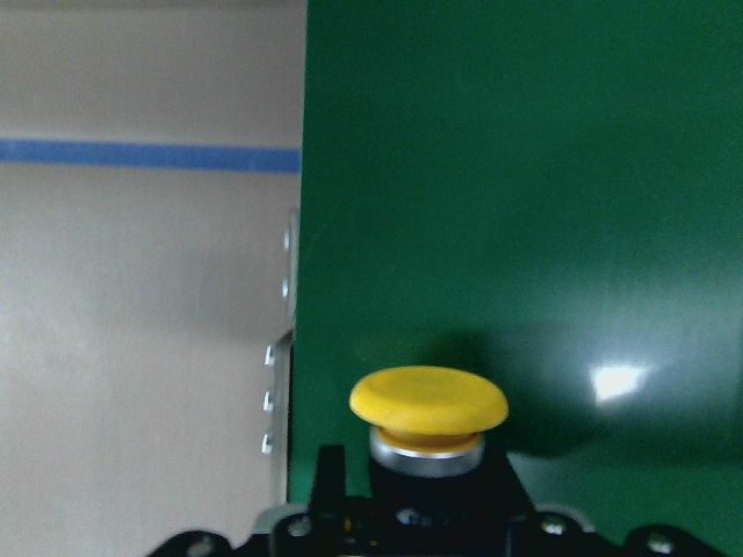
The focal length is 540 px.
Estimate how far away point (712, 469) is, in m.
0.162
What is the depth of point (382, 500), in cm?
13.0
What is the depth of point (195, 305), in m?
0.238
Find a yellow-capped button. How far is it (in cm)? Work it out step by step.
Location: (424, 405)
Opposite edges: (349, 402), (507, 410)
Size in pixels = √((507 − 349)² + (410 − 402)²) = 158 px
True size ≈ 4.2 cm
Depth = focal length × true size ÷ size in pixels = 540 × 4.2 ÷ 158 = 14.4 cm
